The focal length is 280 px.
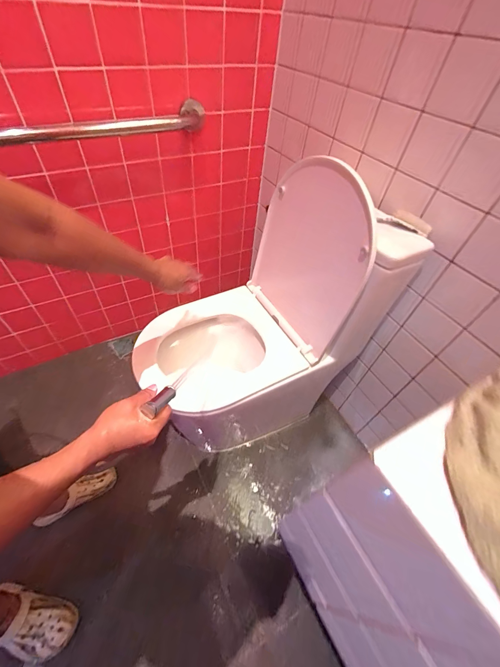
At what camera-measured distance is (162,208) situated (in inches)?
34.91

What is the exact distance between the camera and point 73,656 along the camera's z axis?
25.52 inches

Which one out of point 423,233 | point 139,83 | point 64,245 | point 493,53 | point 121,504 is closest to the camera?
point 64,245

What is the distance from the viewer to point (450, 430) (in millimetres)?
190

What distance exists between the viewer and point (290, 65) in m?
0.700

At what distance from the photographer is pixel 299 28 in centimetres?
64.7

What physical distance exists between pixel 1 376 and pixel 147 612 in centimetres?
88.6

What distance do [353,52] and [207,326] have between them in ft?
2.316

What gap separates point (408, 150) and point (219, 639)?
1171 mm

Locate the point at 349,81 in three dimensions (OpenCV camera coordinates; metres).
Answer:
(0.212, -0.543, 0.604)

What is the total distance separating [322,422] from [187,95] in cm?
109.3

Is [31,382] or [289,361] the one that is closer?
[289,361]

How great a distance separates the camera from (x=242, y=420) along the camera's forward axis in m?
1.003

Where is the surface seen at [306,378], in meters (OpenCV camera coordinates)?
(0.197, 0.157, 1.031)

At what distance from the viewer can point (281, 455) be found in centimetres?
95.5

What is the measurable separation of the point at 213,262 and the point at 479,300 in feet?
2.833

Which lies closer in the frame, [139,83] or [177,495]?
[139,83]

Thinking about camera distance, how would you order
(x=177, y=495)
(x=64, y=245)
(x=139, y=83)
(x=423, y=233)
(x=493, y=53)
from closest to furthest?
(x=64, y=245)
(x=493, y=53)
(x=423, y=233)
(x=139, y=83)
(x=177, y=495)

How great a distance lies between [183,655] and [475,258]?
3.489 feet

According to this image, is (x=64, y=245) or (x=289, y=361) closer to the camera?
(x=64, y=245)

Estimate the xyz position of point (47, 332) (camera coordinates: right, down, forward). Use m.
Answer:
(-0.738, -0.004, 0.989)

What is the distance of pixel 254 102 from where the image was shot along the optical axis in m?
0.782

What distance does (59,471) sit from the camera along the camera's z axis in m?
0.292
